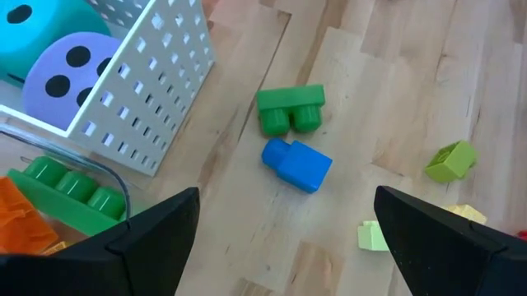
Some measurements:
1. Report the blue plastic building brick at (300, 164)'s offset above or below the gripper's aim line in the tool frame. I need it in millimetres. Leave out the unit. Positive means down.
35
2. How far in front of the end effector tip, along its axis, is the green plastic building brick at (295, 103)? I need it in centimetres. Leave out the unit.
15.0
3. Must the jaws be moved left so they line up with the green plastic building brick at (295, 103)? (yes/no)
no
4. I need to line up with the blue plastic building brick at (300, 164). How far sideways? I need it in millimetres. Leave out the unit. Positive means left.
-20
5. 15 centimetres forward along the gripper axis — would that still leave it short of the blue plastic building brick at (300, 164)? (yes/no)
no
